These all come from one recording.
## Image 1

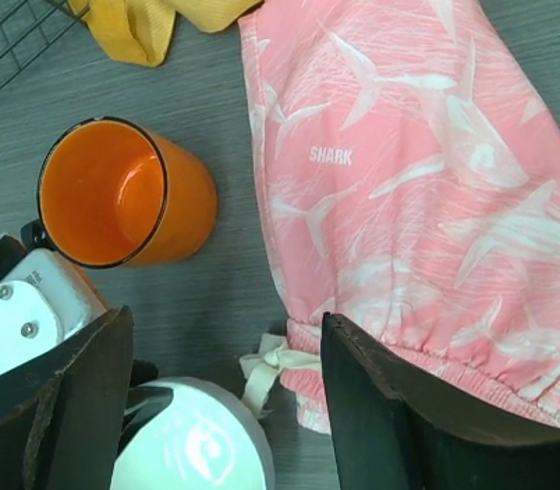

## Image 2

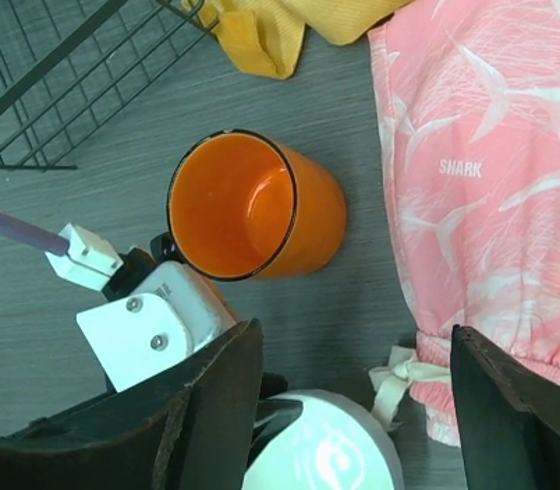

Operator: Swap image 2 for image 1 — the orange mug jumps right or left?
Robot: Left.
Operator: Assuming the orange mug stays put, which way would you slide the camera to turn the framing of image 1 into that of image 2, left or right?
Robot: Left.
